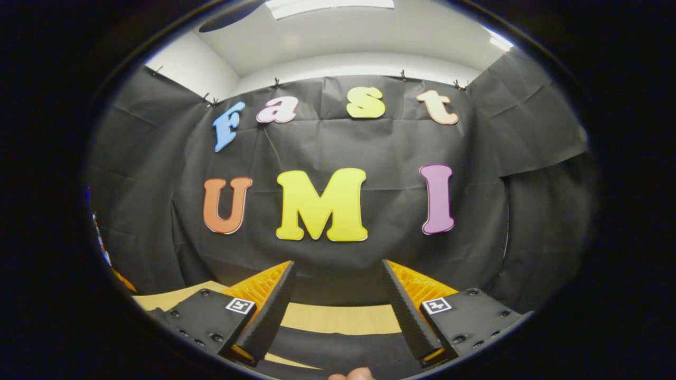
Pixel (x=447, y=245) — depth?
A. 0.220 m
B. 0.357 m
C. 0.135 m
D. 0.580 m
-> D. 0.580 m
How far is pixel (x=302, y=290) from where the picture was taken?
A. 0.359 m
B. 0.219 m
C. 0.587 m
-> C. 0.587 m
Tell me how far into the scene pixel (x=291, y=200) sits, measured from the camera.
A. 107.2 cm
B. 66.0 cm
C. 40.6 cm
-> B. 66.0 cm
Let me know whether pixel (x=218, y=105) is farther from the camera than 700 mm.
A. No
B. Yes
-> B. Yes
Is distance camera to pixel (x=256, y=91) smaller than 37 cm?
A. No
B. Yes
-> A. No
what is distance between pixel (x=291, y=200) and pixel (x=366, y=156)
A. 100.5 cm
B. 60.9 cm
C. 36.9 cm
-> C. 36.9 cm
